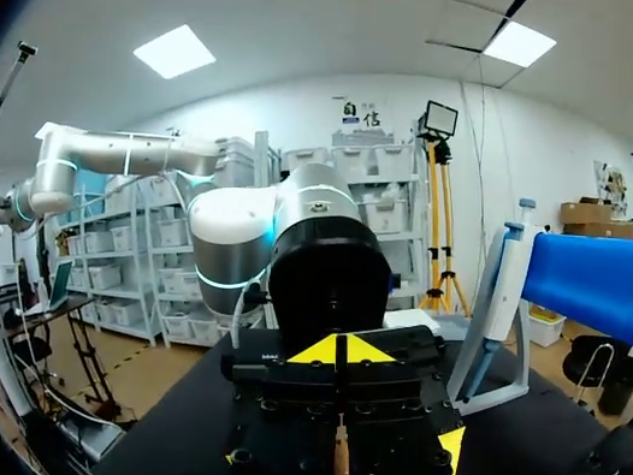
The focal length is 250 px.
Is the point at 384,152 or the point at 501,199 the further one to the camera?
the point at 501,199

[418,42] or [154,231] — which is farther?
[154,231]

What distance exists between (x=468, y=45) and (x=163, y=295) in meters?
3.61

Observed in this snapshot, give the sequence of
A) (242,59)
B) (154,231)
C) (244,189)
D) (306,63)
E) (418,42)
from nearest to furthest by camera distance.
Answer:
(244,189) < (418,42) < (242,59) < (306,63) < (154,231)

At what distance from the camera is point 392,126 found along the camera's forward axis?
222.5cm

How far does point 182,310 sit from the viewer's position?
2.12m

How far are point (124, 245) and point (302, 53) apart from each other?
2482mm

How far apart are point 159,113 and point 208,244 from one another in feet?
11.02

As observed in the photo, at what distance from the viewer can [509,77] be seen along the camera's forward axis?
1781 millimetres

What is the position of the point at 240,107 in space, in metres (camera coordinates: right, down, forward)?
(-0.847, -1.386, 2.391)

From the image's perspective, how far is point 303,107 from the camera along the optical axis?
2.31 meters

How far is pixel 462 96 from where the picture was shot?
2.12 metres

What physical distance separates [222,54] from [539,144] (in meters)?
3.59

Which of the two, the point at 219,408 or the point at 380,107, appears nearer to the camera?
the point at 219,408

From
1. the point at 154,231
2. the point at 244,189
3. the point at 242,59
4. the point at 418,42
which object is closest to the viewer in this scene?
the point at 244,189

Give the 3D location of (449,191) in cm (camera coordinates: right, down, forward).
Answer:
(126.1, -45.0, 216.8)

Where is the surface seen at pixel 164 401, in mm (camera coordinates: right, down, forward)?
(-290, 291, 330)

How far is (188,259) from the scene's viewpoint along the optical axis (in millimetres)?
2411

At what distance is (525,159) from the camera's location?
2063mm

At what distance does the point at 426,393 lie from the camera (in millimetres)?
117

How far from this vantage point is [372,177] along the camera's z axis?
175.2 centimetres

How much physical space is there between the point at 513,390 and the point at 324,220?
401mm

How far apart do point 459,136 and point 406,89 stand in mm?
734
